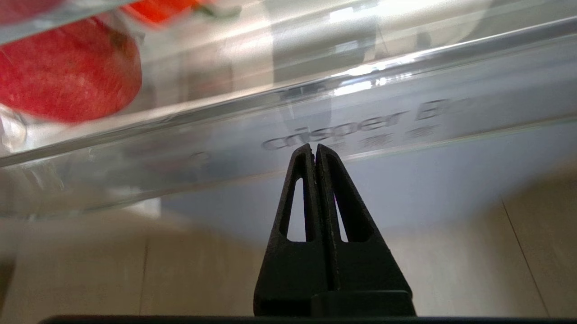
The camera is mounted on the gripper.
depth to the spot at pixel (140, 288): 99.8 cm
